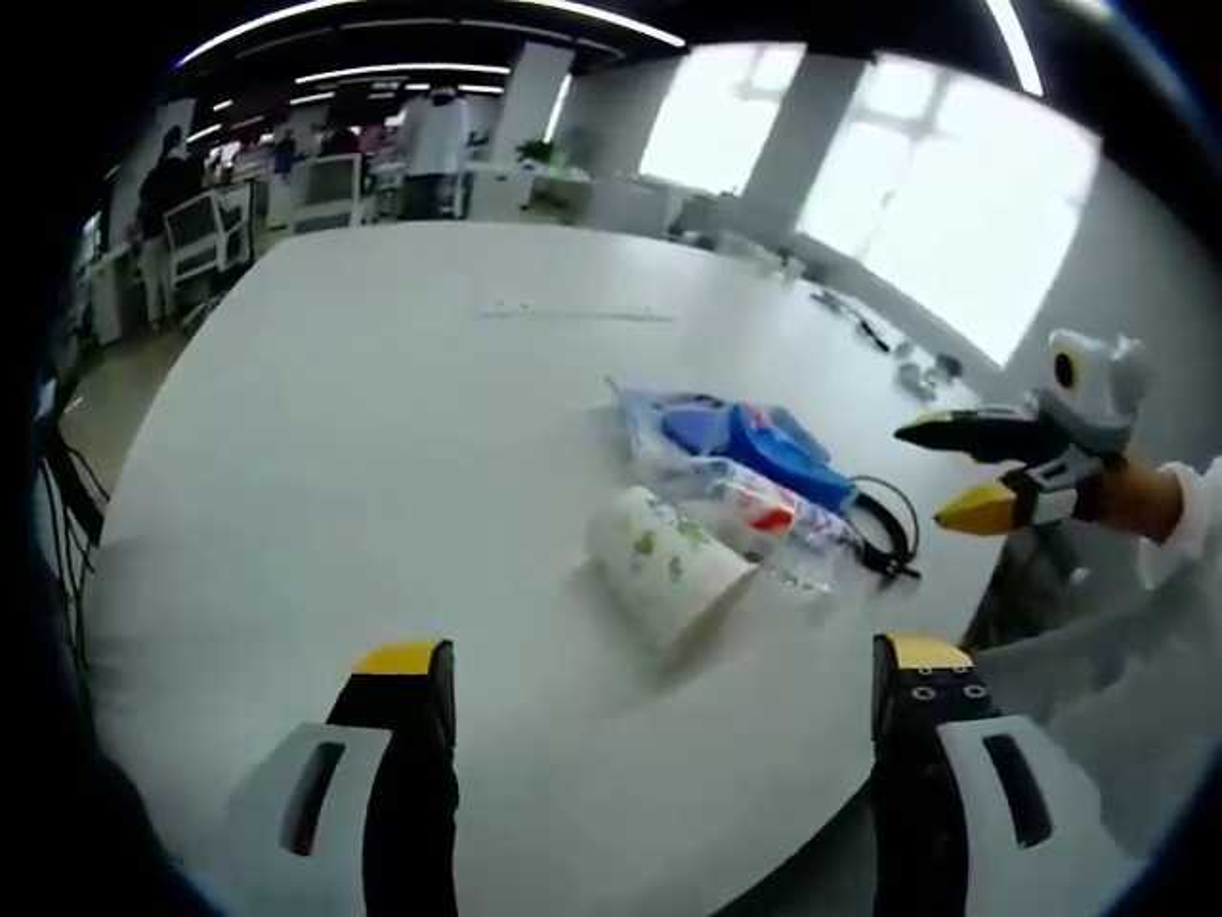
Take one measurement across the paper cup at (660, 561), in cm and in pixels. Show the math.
Actual size ≈ 5.8 cm
Opposite edges: (620, 603), (698, 524)
Size in the image = √((698 − 620)² + (603 − 524)²) = 111 px
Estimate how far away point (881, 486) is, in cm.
43.4
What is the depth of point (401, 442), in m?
0.264
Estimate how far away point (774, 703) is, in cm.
20.7
